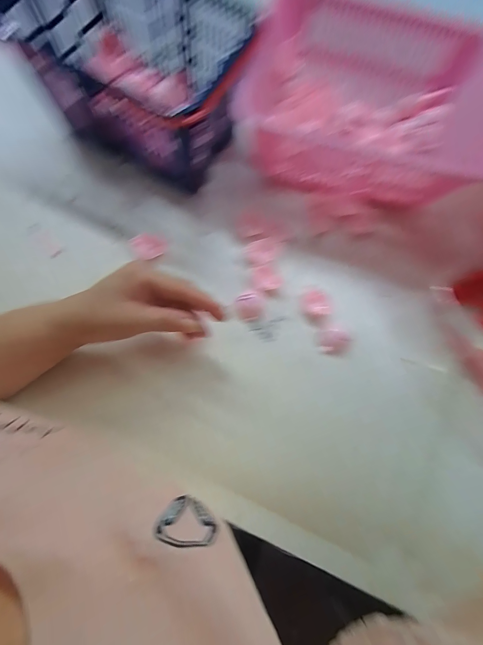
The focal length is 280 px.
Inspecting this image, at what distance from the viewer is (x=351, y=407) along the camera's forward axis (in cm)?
30.9

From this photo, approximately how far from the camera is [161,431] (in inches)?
11.04

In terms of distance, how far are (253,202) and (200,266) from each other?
104 mm

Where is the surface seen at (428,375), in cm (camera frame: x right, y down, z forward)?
(21.4, 6.4, 31.8)

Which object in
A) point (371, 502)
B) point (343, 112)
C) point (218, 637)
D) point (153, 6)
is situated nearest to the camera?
point (218, 637)

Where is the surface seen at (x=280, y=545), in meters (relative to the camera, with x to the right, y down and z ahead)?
(0.038, 0.218, 0.254)

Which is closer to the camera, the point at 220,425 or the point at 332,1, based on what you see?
the point at 220,425

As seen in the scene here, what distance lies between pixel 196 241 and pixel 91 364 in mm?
188

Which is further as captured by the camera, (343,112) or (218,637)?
(343,112)

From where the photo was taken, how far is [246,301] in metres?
0.323

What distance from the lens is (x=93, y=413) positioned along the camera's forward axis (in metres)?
0.272

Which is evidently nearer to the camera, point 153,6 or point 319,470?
point 319,470

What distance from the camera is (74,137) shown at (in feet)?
1.250

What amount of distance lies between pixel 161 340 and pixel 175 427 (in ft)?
0.314

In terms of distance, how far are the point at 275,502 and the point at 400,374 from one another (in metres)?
0.196

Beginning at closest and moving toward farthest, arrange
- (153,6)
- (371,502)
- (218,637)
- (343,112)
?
1. (218,637)
2. (371,502)
3. (153,6)
4. (343,112)

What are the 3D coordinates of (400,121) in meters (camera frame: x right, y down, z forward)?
(0.216, -0.266, 0.413)

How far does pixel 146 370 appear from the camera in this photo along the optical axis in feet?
0.999

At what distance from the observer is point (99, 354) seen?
0.305m

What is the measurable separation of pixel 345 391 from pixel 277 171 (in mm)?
278

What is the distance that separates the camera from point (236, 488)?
269 mm

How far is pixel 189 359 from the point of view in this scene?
31.1 centimetres

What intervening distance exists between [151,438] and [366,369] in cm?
24.6
